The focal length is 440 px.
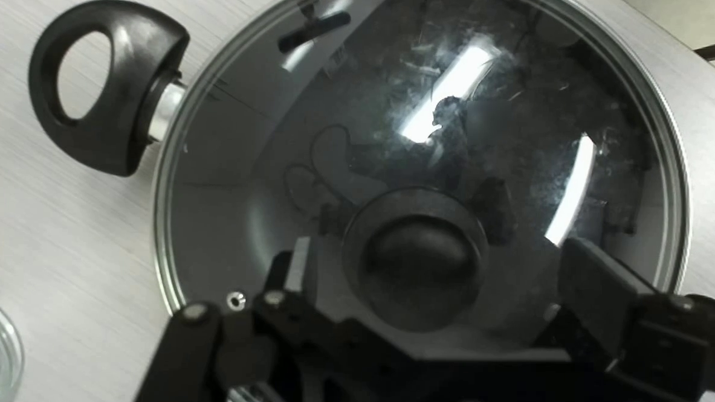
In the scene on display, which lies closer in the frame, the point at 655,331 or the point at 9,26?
the point at 655,331

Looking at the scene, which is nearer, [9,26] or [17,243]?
[9,26]

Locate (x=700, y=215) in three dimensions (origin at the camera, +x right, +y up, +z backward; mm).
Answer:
(232, -10, -302)

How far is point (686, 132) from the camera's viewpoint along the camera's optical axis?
291mm

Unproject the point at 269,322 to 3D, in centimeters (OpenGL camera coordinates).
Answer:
(-2.1, -3.0, -10.8)

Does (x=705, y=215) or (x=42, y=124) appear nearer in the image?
(x=42, y=124)

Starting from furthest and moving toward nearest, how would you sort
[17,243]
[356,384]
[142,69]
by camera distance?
[17,243] > [142,69] > [356,384]

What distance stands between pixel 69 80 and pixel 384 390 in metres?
0.323

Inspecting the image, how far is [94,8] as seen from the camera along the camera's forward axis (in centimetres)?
21.7

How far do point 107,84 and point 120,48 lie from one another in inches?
0.73

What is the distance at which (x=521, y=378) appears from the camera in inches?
3.63

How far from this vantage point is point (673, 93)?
0.939 feet

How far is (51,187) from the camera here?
32.0 centimetres

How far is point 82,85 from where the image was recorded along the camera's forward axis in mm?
303

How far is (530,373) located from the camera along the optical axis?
0.094 meters

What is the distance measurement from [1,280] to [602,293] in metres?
0.400

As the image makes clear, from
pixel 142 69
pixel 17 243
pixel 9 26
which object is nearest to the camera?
pixel 142 69

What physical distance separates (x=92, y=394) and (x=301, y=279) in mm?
324

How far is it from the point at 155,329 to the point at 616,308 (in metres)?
0.317

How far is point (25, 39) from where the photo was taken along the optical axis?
30.2cm

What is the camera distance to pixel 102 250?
327 millimetres

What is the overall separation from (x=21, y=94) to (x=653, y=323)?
0.380 metres

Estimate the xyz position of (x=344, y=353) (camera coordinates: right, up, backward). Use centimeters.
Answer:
(-0.3, -3.1, -9.0)
